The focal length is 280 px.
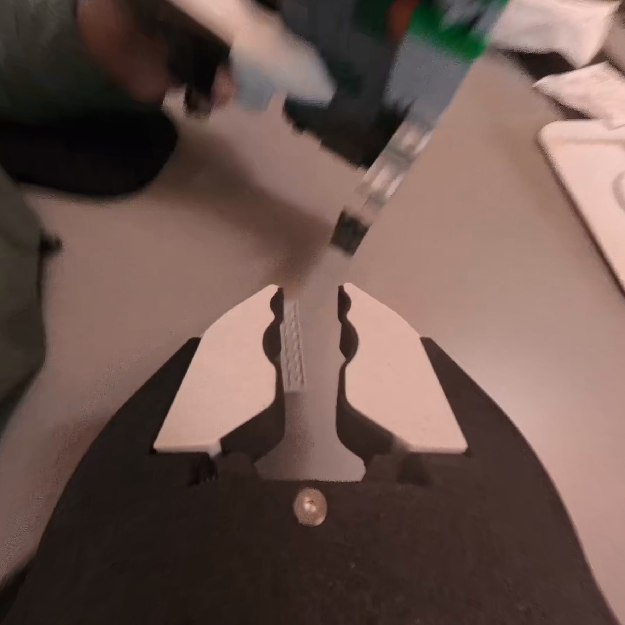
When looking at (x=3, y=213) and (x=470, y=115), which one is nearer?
(x=3, y=213)

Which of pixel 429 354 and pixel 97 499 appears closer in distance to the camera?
pixel 97 499

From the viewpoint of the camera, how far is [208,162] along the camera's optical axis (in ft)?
0.891

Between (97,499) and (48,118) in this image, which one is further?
(48,118)

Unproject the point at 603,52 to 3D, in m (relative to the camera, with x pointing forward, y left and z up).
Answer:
(0.367, -0.380, 0.340)

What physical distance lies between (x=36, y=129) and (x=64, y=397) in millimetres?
241

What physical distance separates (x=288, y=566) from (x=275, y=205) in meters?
0.253

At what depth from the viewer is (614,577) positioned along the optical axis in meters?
0.170

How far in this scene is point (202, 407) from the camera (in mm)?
71

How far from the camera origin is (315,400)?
197 millimetres

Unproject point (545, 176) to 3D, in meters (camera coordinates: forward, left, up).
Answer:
(0.282, -0.232, 0.135)

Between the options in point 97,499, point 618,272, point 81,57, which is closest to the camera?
point 97,499

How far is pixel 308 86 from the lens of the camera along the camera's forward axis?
0.500 feet

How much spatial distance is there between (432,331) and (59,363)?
0.270 meters

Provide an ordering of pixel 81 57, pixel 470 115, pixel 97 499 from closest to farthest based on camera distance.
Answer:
pixel 97 499
pixel 81 57
pixel 470 115

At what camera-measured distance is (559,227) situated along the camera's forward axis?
259 mm

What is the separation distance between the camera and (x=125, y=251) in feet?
0.762

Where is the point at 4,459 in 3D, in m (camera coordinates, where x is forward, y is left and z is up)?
(0.176, 0.190, -0.090)

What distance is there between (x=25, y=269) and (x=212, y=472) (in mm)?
247

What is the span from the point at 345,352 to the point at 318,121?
158 millimetres

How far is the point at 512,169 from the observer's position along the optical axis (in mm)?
284

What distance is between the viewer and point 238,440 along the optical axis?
6.6 centimetres

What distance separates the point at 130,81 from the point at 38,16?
0.236 ft
